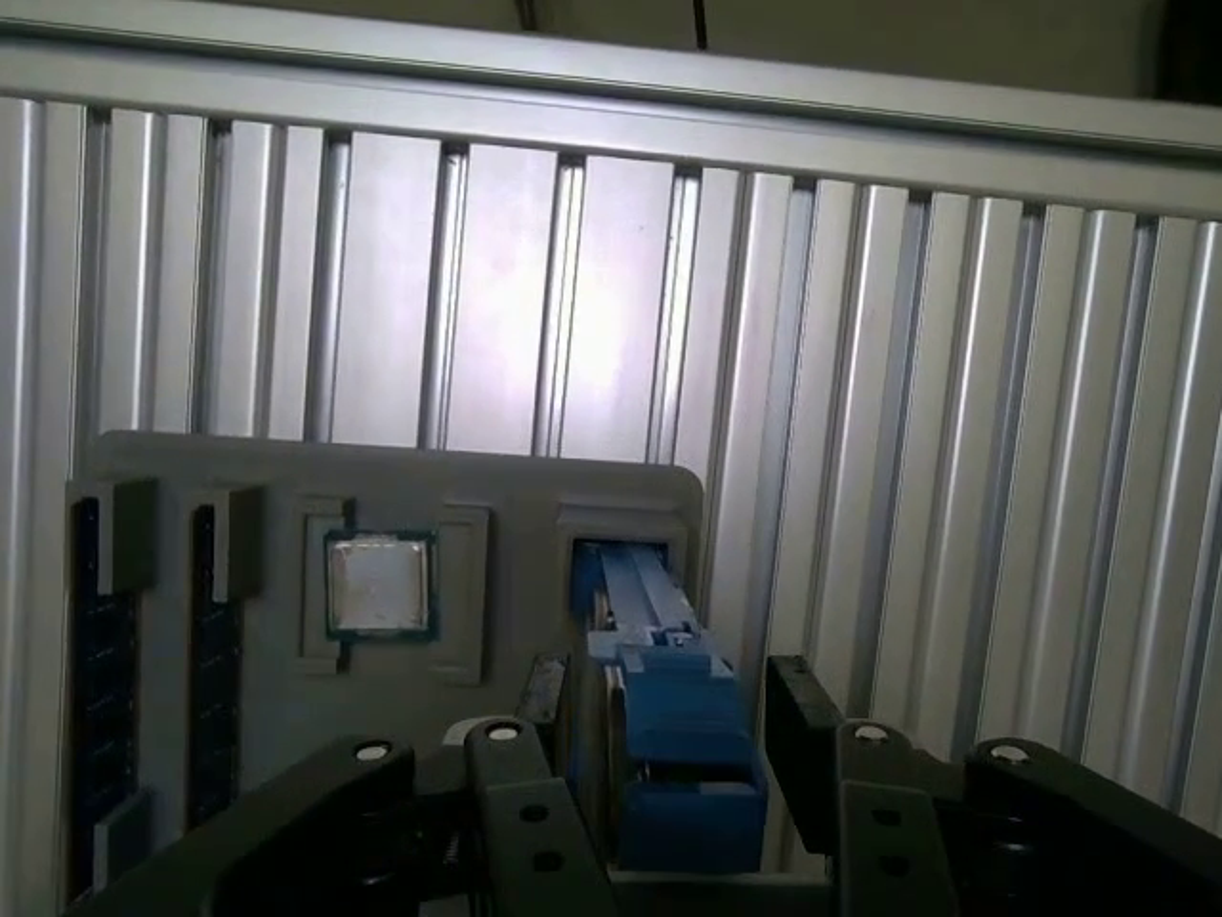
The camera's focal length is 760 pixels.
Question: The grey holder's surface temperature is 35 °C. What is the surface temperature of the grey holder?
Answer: The grey holder's surface temperature is 35 °C.

Question: Exceeds 0.6 inches in width: the small square silver chip located at (379,583)? (Y/N)
Answer: Y

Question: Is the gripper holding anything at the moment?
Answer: No, its jaws look open on either side of the blue part, without gripping it.

Question: Estimate the camera's range to the small square silver chip located at (379,583). Measure in inches.
Answer: about 9.6 inches

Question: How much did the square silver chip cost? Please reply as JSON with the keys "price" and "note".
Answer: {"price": null, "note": "The photo doesn't show what the chip cost, so I can't tell."}

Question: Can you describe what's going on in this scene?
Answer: A grey holder sits on a slotted metal surface, with two dark narrow boards, a square silver chip and a blue part set in it. A dark two-jawed gripper reaches in from the bottom of the view. Bright light reflects off the metal near the middle.

